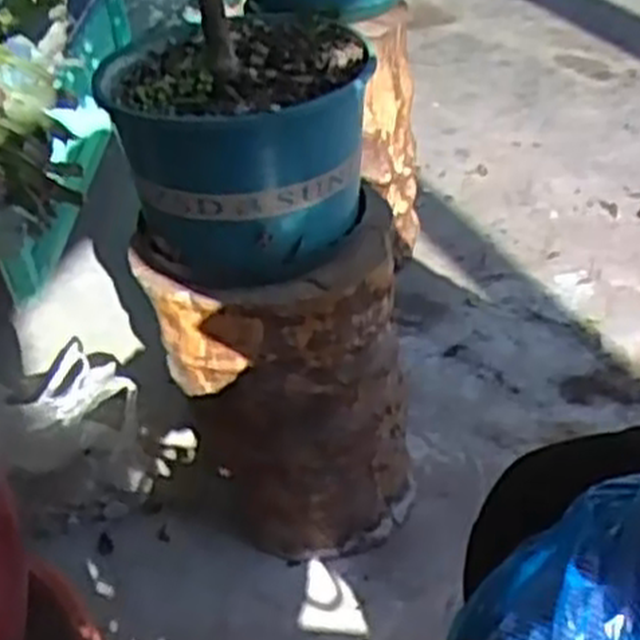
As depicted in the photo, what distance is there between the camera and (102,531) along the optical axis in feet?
3.00

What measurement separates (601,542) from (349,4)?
850 millimetres

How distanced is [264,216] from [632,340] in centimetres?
59.1

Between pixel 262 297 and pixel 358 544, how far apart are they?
0.30m

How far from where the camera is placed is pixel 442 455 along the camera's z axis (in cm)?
96.9

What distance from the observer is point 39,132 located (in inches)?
19.26

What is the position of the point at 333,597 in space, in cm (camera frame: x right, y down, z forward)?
(1.2, 24.8, 84.4)

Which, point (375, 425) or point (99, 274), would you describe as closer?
point (375, 425)

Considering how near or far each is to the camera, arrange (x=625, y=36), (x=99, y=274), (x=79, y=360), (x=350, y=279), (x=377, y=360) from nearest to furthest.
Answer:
(x=350, y=279)
(x=377, y=360)
(x=79, y=360)
(x=99, y=274)
(x=625, y=36)

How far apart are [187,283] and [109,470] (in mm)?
300

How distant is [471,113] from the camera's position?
1556 mm

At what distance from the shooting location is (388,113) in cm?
108.8

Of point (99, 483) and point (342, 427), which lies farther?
point (99, 483)

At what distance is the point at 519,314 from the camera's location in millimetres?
1137

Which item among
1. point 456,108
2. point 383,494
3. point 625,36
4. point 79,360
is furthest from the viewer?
point 625,36

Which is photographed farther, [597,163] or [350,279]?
[597,163]

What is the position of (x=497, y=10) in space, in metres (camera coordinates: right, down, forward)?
(0.362, -0.633, 1.895)

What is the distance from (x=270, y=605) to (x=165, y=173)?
41.2 cm

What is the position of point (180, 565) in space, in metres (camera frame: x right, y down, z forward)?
(-0.131, 0.230, 0.884)

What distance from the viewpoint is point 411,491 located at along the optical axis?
0.92m

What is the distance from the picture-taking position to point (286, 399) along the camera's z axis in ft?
2.48

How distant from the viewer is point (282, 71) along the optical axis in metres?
0.71

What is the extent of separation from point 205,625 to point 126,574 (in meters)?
0.10
